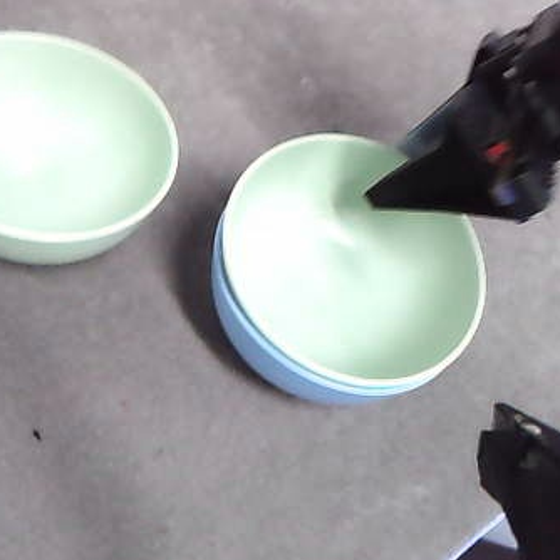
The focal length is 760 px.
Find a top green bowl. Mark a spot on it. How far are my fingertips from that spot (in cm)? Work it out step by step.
Where the fingertips would meet: pixel (231, 433), depth: about 13.3 cm
Top green bowl: pixel (366, 294), depth: about 43.1 cm
Ahead = object depth - fingertip depth = 43.1 - 13.3 = 29.8 cm
Right of the fingertips: about 7.6 cm
Down from the fingertips: about -1.9 cm
Distance = sqrt(ahead^2 + right^2 + down^2) = sqrt(29.8^2 + 7.6^2 + (-1.9)^2) = 30.8 cm
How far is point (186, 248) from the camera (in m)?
0.438
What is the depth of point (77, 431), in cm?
35.7
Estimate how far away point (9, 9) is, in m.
0.501
